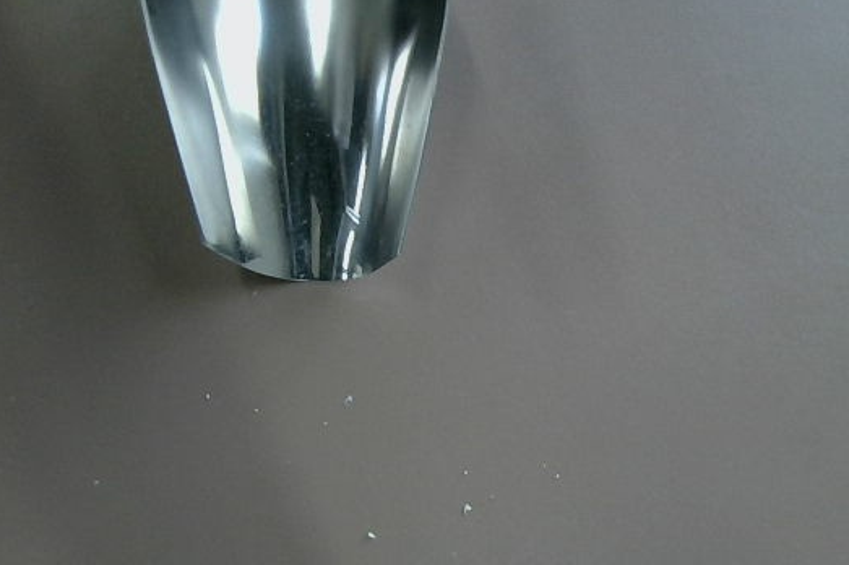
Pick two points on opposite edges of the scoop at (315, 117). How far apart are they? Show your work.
Physical size ≈ 8.4 cm
Edges: (171, 117), (427, 117)
Apparent size = 427 - 171 = 256 px
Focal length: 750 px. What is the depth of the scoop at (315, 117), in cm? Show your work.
Depth = focal length × physical size / apparent size = 750 × 8.4 / 256 = 24.6 cm
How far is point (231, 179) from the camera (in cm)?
25.4
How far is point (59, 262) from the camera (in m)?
0.276
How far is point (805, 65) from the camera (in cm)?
28.7
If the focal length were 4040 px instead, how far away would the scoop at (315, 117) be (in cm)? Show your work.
Depth = focal length × physical size / apparent size = 4040 × 8.4 / 256 = 132.6 cm
